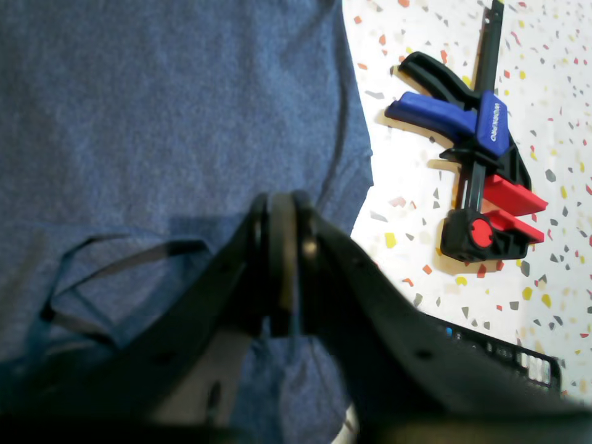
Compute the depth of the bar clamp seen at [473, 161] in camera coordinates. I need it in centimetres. 30 cm
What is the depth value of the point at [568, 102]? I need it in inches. 17 in
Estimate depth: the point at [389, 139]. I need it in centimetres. 29 cm
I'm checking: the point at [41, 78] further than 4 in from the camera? yes
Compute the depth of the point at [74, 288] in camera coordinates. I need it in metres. 0.17 m
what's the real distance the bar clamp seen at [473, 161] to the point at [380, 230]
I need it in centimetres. 12 cm
